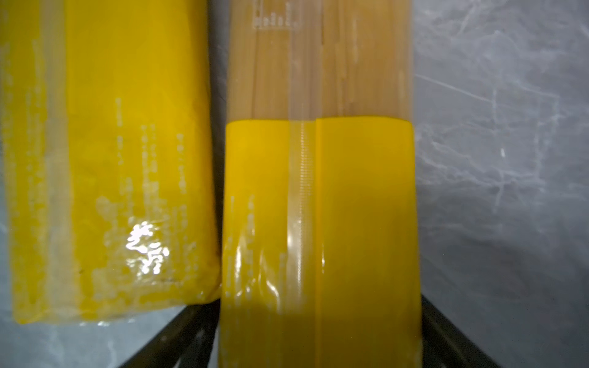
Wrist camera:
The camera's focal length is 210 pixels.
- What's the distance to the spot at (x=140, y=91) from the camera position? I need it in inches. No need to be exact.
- 3 in
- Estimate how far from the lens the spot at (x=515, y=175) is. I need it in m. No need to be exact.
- 0.10 m
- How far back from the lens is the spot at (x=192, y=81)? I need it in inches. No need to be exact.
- 3 in
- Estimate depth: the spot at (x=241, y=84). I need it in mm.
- 78 mm
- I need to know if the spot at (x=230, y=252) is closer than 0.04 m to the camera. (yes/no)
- no
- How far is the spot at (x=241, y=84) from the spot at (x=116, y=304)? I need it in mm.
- 80 mm
